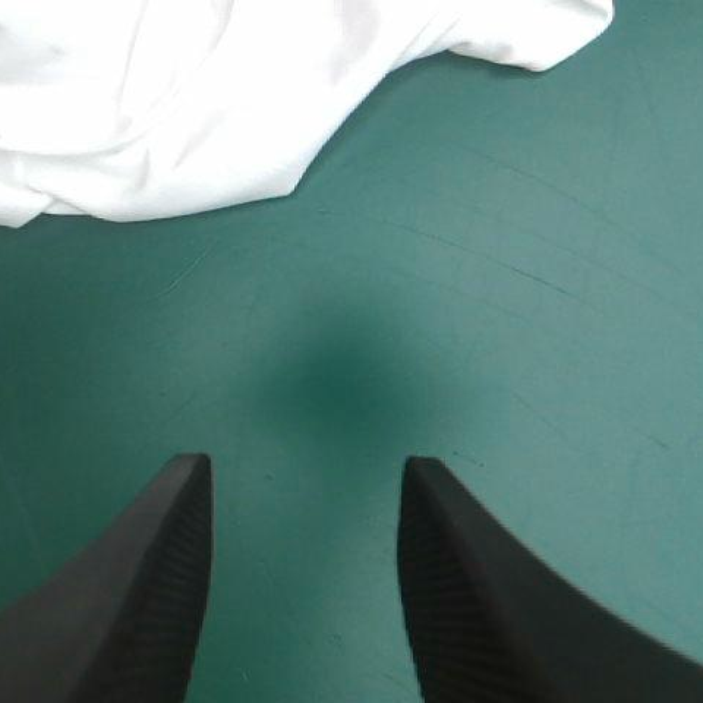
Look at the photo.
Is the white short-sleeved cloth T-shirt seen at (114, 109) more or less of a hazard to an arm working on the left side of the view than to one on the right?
more
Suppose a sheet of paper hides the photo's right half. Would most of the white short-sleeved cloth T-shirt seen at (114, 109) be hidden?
no
